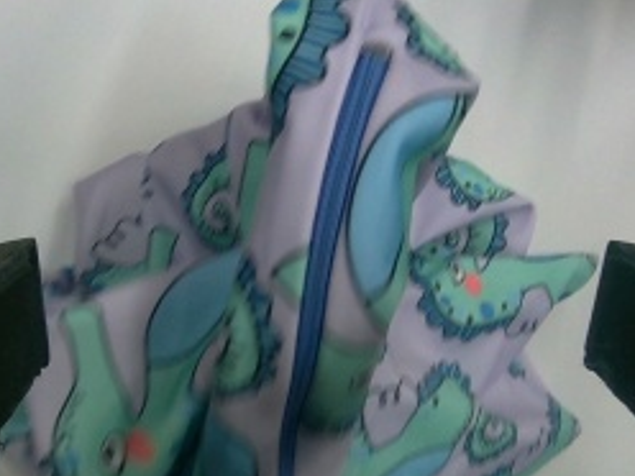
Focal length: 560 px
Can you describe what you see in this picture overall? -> A crumpled lavender fabric item with a blue zipper lies on a pale, plain surface. It is printed with cartoon seahorses or similar sea creatures in green and blue, some with pink cheeks. Dark gripper fingers show at the left and right edges.
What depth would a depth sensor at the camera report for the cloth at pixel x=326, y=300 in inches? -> Around 3.7 inches.
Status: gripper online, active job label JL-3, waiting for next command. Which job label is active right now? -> JL-3
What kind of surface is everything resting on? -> It is resting on a plain, smooth white or pale grey surface.
